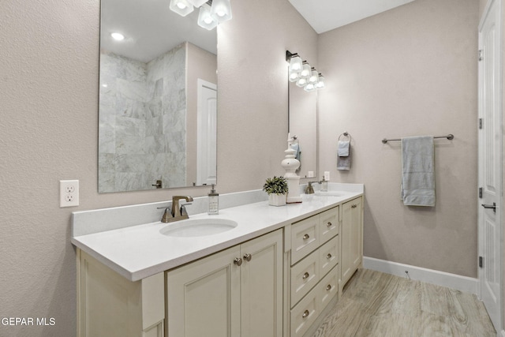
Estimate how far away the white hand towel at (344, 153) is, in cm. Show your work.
Edges: (344, 140), (343, 170)
Physical size ≈ 32.2 cm
Size in the image = √((344 - 343)² + (170 - 140)²) = 30 px
Focal length ≈ 250 px
Depth = focal length · physical size / size in the image = 250 · 32.2 / 30 = 268.3 cm
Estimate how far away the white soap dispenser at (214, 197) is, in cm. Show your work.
Edges: (213, 183), (213, 214)
Physical size ≈ 17.9 cm
Size in the image = 214 - 183 = 31 px
Depth = focal length · physical size / size in the image = 250 · 17.9 / 31 = 144.4 cm
